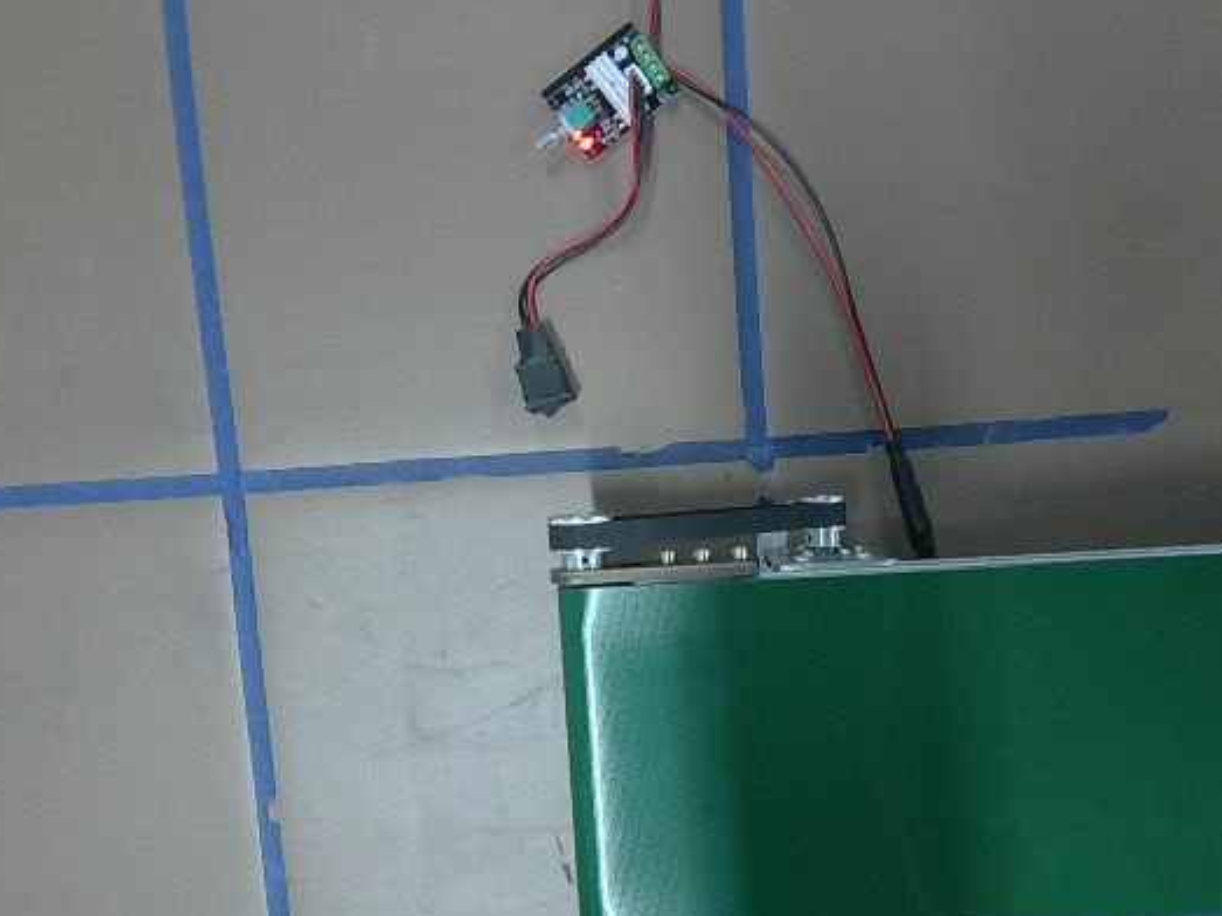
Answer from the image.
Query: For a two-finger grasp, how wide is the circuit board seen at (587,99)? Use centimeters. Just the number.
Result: 3.3
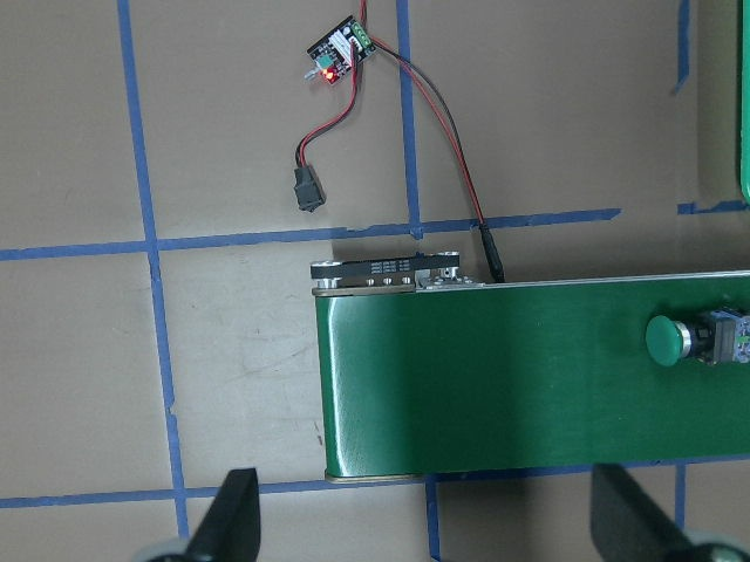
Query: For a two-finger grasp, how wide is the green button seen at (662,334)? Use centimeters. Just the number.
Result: 2.7
